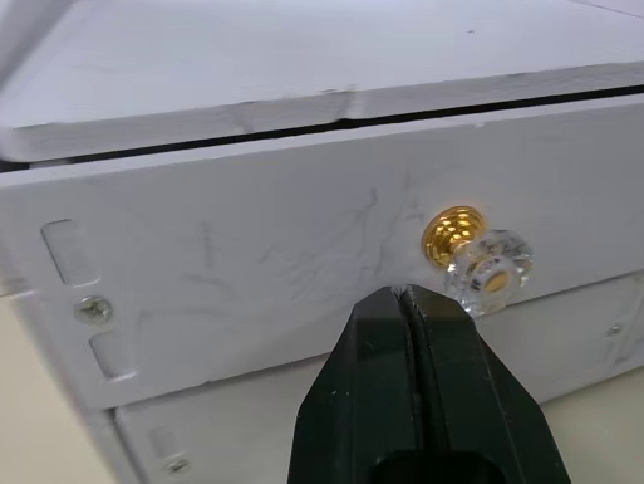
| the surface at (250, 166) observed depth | 7.6 cm |
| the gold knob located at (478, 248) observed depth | 9.2 cm |
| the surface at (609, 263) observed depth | 11.8 cm |
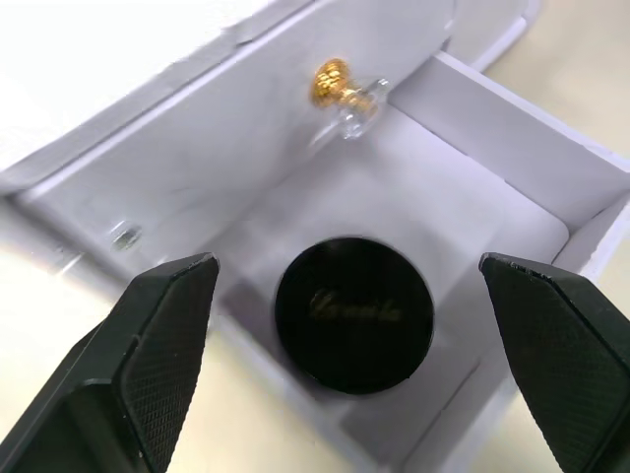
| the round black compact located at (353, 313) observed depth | 13.4 cm |
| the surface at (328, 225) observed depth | 18.6 cm |
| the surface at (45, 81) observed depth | 8.0 cm |
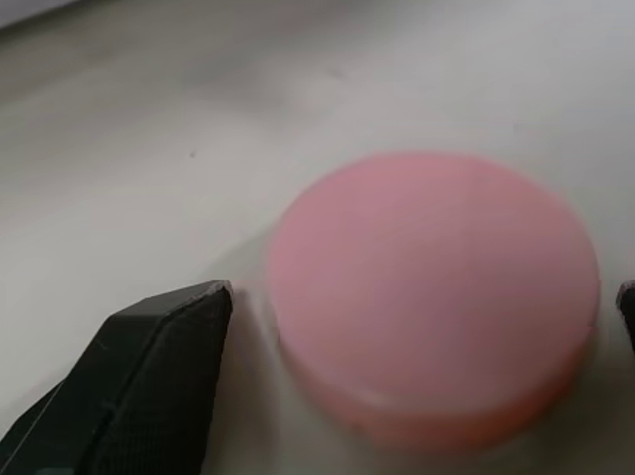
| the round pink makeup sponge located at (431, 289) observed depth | 8.3 cm |
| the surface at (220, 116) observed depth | 15.7 cm |
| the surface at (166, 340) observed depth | 7.3 cm |
